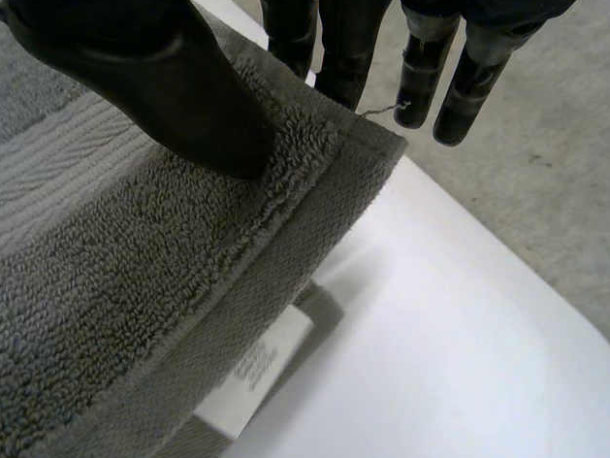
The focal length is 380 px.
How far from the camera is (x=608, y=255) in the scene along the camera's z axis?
0.48m

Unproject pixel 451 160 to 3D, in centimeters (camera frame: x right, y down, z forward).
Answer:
(20.7, -9.7, 54.1)

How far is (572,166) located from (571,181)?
0.02 m

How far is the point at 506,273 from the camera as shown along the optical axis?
0.46m

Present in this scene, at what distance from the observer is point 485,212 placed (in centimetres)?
53.6

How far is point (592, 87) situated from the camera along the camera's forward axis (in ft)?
1.46

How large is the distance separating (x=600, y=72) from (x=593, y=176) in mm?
119

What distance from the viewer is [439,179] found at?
555 mm

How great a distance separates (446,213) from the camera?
487 millimetres

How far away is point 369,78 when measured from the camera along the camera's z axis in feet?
1.86

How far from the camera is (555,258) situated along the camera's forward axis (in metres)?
0.51

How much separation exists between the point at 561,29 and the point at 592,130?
0.12 meters

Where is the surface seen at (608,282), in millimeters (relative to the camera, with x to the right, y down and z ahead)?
(385, 68, 485)

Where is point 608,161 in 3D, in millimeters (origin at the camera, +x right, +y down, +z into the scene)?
(362, -80, 455)

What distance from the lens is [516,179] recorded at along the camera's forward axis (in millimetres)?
507

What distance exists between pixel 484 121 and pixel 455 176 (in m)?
0.08

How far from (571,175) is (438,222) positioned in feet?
0.60
